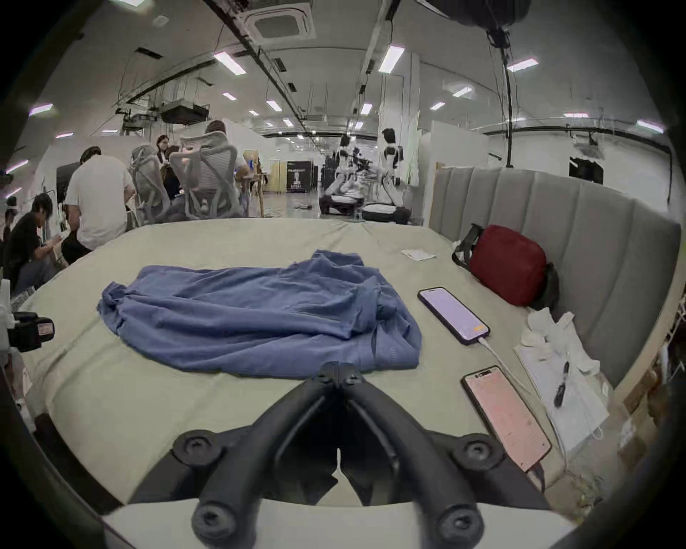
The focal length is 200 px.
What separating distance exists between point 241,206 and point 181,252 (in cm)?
106.2

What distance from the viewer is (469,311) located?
13.85 inches

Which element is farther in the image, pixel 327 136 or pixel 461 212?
pixel 327 136

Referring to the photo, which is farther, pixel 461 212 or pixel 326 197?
pixel 326 197

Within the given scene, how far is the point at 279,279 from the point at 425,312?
29.7 centimetres

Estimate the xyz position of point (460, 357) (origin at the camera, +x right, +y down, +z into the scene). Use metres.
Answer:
(0.177, 0.126, 0.259)

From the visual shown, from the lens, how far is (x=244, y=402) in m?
0.179

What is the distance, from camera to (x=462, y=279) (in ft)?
1.608

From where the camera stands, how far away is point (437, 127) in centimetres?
223.5

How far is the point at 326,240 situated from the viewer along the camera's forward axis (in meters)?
0.695

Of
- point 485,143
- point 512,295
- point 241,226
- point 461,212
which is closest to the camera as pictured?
point 512,295

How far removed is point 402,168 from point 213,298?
11.376ft

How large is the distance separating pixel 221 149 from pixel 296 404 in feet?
4.811

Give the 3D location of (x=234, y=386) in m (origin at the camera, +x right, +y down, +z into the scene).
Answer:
(-0.129, 0.133, 0.195)

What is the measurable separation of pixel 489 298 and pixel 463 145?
304.9cm

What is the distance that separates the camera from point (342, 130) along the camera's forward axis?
603.5cm

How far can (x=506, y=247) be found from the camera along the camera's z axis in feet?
1.359

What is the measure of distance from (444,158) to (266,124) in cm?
654.5

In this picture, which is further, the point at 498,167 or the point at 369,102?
the point at 369,102

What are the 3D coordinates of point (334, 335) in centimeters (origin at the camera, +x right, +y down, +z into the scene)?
(-1.2, 8.2, 26.7)

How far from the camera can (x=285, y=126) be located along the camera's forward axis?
5.868 m

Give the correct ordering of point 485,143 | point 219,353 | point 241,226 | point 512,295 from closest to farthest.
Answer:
point 219,353
point 512,295
point 241,226
point 485,143

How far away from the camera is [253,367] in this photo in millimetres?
216
